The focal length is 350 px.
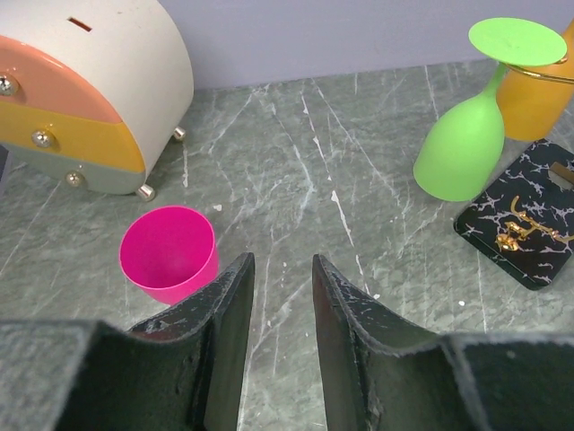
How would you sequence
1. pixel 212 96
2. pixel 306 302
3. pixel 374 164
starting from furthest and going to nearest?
pixel 212 96 > pixel 374 164 > pixel 306 302

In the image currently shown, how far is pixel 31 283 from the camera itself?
461mm

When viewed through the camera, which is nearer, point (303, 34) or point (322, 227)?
point (322, 227)

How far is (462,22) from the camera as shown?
0.658 metres

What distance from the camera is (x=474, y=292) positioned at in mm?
468

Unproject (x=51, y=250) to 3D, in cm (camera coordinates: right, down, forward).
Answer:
(-32.8, 4.6, 48.5)

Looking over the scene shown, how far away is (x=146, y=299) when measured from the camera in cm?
45.3

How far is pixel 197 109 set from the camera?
637mm

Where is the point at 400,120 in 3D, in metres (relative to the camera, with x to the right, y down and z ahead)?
(0.207, -0.176, 0.635)

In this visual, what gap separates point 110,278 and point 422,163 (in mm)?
422

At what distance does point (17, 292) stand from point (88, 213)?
5.32 inches

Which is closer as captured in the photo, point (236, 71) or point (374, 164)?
point (374, 164)

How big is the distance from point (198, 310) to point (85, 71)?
13.75 inches

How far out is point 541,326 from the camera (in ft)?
1.463

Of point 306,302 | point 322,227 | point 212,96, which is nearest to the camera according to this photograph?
point 306,302

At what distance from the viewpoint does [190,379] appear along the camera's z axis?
69 mm

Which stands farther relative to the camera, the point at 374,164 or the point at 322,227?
the point at 374,164

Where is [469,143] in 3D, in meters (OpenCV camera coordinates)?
(0.183, -0.074, 0.348)

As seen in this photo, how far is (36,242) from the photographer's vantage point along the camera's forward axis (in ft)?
1.612

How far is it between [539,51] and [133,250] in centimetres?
38.4

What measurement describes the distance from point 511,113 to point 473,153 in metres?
0.140

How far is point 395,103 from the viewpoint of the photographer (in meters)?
0.659

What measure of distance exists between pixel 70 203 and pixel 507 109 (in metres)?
0.622
